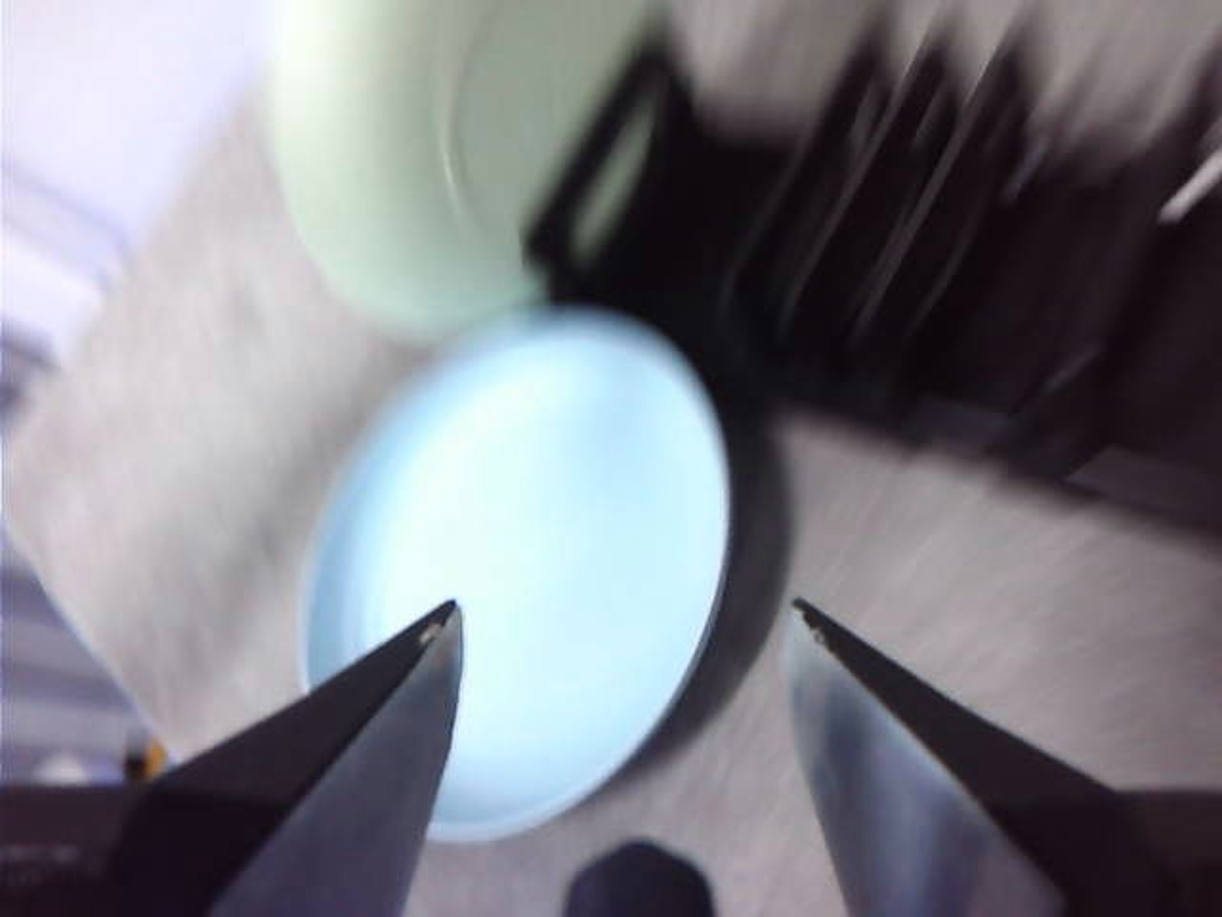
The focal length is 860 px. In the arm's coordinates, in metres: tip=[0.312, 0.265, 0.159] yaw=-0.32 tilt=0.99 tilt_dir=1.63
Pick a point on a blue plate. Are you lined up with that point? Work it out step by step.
Blue plate: pixel (541, 486)
Where the gripper would land if lowered straight down: (878, 775)
Offset right in the picture ≈ -0.123 m
Offset up in the picture ≈ 0.123 m
Picture right, in the arm's axes = (cos(yaw), sin(yaw)) = (cos(-0.32), sin(-0.32)) = (0.949, -0.315)
Picture up, in the arm's axes = (-sin(yaw), cos(yaw)) = (0.315, 0.949)
Move = offset right × picture right + offset up × picture up = -0.123 × (0.949, -0.315) + 0.123 × (0.315, 0.949) = (-0.078, 0.155) m
Target = tip + move = (0.312, 0.265) + (-0.078, 0.155) = (0.234, 0.420) m
Distance to move = √((-0.078)² + 0.155²) = 0.174 m
Lined up (within 0.02 m)? 0.174 ≥ 0.02, so no
